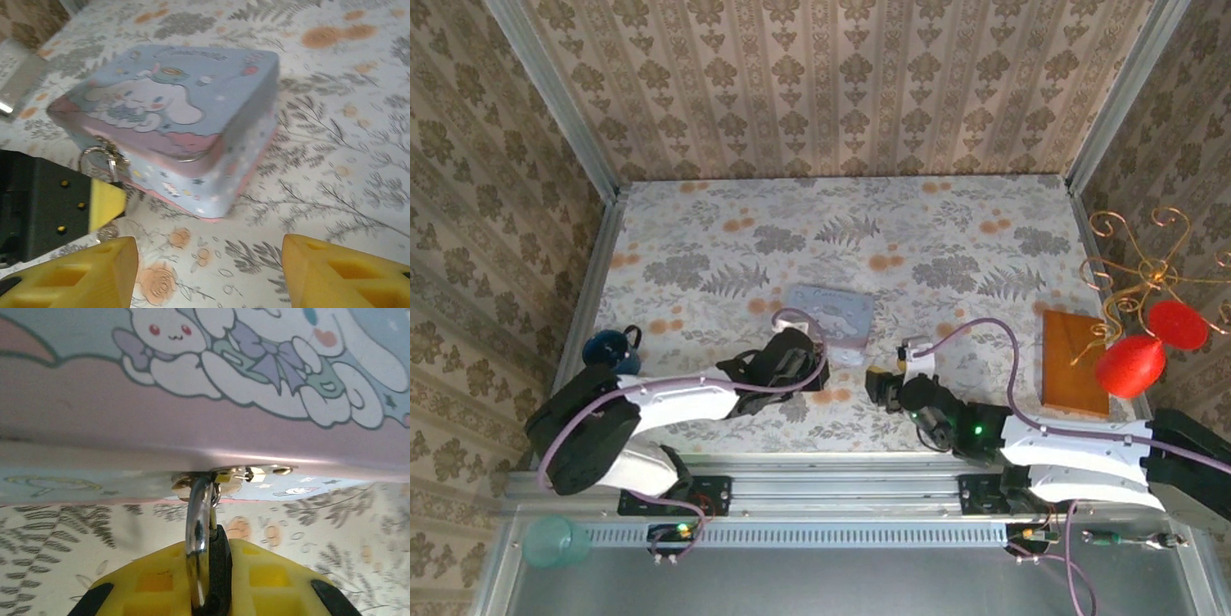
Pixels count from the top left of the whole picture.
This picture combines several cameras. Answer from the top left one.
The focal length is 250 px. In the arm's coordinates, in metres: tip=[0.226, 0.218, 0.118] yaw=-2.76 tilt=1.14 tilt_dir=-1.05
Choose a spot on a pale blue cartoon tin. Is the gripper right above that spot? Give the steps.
Pale blue cartoon tin: pixel (186, 109)
Spot straight below the gripper: (257, 296)
Error right in the image ≈ -0.020 m
Error up in the image ≈ 0.103 m
Image right, in the arm's axes = (cos(yaw), sin(yaw)) = (cos(-2.76), sin(-2.76)) = (-0.928, -0.372)
Image up, in the arm's axes = (-sin(yaw), cos(yaw)) = (0.372, -0.928)
Move = error right * image right + error up * image up = -0.020 * (-0.928, -0.372) + 0.103 * (0.372, -0.928) = (0.057, -0.088) m
Target = tip + move = (0.226, 0.218) + (0.057, -0.088) = (0.283, 0.130) m
Distance to move = sqrt(0.057^2 + (-0.088)^2) = 0.105 m
Lined up (within 0.02 m)? 0.105 >= 0.02, so no
